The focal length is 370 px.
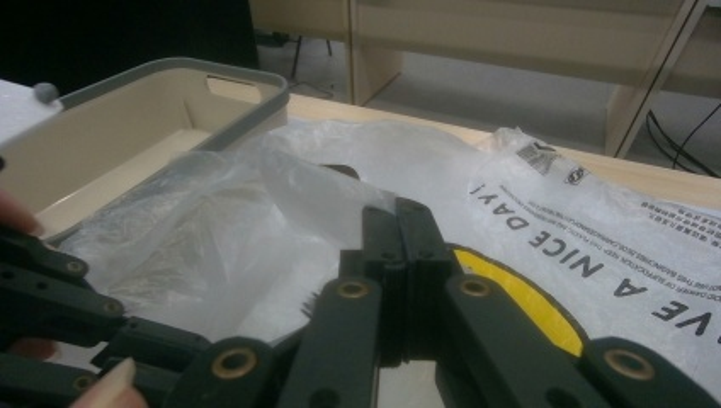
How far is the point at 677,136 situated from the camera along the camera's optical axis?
161.2 cm

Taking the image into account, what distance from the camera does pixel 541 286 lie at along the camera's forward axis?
0.255m

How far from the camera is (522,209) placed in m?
0.298

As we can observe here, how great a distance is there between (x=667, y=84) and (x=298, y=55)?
6.690 ft

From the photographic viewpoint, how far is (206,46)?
1263 millimetres

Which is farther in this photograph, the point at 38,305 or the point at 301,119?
the point at 301,119

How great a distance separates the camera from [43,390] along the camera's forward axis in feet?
0.372

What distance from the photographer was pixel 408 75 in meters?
2.322

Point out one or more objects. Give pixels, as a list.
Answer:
- bag [255, 196]

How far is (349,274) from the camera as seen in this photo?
0.082 meters

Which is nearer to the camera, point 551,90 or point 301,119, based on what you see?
point 301,119

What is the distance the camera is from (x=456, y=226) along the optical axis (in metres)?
0.305

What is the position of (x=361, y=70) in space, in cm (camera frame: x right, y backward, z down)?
(0.6, -186.7, -67.6)

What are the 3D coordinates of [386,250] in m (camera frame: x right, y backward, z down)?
(0.006, -0.085, 0.011)

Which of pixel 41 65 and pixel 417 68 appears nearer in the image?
pixel 41 65

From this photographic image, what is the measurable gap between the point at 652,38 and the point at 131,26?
1.648m

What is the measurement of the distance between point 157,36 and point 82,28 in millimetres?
208

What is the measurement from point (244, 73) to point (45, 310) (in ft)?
1.032
